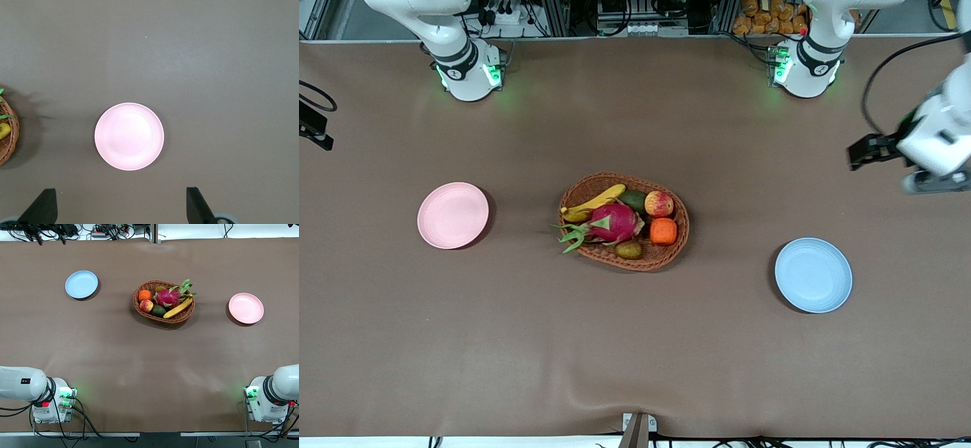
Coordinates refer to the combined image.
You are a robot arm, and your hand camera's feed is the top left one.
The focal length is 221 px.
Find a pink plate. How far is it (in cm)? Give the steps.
Pixel: (129, 137)
Edge pixels: (94, 136), (164, 136)
Size in pixels = 164 - 94 = 70 px
Actual size ~ 19.9 cm
Depth = focal length * actual size / size in pixels = 221 * 19.9 / 70 = 62.8 cm
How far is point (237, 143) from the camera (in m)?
0.65
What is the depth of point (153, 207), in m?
0.68
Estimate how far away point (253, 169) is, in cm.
65.8
